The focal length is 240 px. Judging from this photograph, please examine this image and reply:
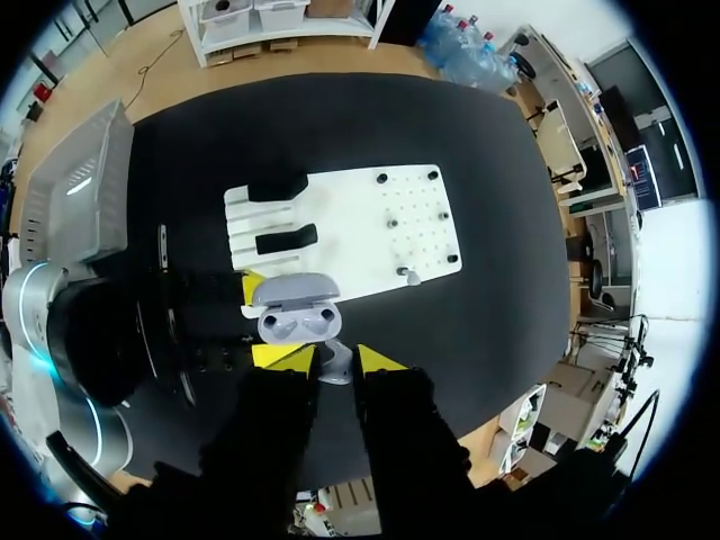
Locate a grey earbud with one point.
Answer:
(334, 368)

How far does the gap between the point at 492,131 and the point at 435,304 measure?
1.191 ft

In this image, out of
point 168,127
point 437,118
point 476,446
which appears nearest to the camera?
point 168,127

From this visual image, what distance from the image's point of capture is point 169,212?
244mm

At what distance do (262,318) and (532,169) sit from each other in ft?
1.884

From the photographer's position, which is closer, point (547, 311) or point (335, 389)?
point (335, 389)

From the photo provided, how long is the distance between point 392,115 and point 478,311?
33.1 centimetres

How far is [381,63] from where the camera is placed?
3.743 feet

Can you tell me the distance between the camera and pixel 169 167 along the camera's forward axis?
9.61 inches

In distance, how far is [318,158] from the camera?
28.6 cm

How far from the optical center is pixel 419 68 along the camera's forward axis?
1.189 metres

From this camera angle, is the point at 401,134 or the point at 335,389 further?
the point at 401,134

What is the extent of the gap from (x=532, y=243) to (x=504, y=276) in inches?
4.53

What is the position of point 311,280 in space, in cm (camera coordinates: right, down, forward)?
(-1.8, 1.0, 12.5)

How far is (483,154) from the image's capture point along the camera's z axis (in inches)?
13.46

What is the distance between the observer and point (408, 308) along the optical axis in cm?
30.1

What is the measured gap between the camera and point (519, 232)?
35.0 centimetres

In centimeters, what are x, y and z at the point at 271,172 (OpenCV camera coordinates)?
(-9.3, -11.3, 27.4)
